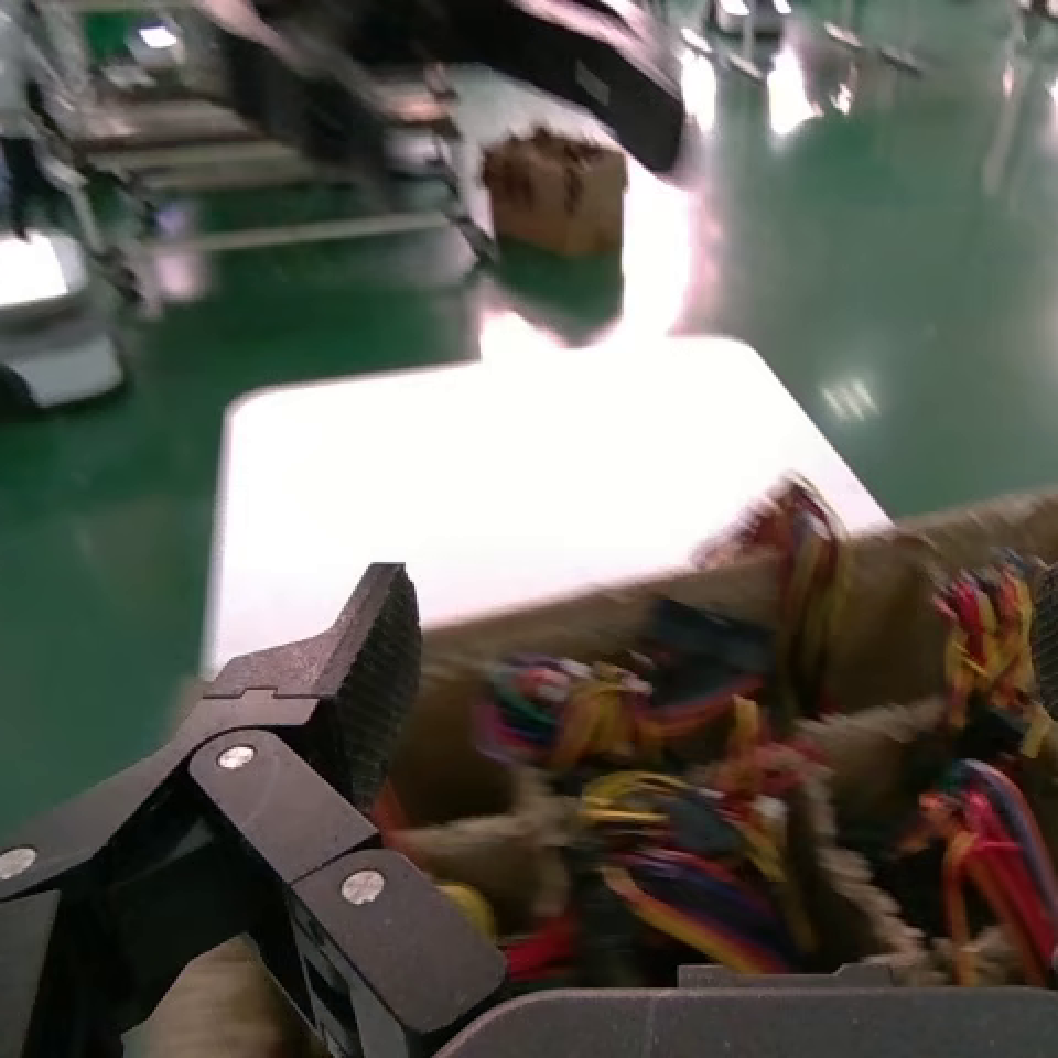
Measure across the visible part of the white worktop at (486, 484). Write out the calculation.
True size ≈ 54.8 cm
Edge pixels: (214, 529), (821, 430)
Apparent size = √((821 - 214)² + (529 - 430)²) = 615 px
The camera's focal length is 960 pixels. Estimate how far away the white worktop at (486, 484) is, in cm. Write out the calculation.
Depth = focal length · true size / apparent size = 960 · 54.8 / 615 = 85.5 cm
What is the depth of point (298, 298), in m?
2.56
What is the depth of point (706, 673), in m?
0.36
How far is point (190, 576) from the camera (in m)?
1.69
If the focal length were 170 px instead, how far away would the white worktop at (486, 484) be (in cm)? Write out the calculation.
Depth = focal length · true size / apparent size = 170 · 54.8 / 615 = 15.1 cm
